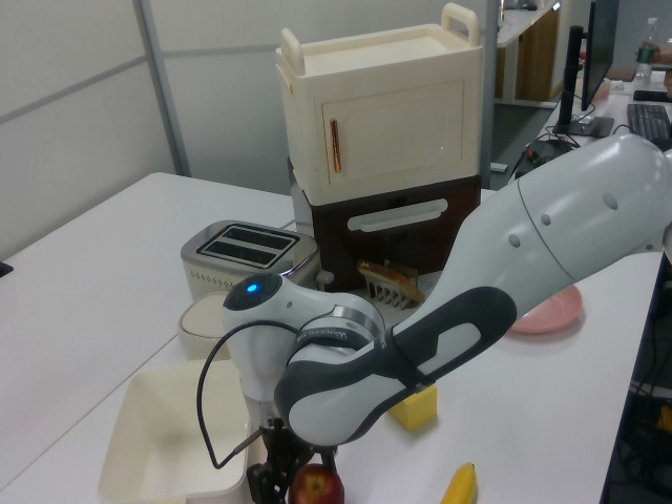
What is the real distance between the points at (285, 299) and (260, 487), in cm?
26.6
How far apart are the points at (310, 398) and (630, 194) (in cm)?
33.2
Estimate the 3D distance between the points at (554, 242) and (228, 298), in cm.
34.4
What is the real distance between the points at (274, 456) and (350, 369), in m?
0.262
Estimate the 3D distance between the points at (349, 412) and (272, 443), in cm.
21.7
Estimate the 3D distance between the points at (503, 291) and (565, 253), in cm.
6.1
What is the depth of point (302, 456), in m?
0.831
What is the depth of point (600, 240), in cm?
53.6
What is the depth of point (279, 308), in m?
0.679
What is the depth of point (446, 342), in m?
0.567
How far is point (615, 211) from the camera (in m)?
0.524
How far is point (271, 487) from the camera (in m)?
0.835
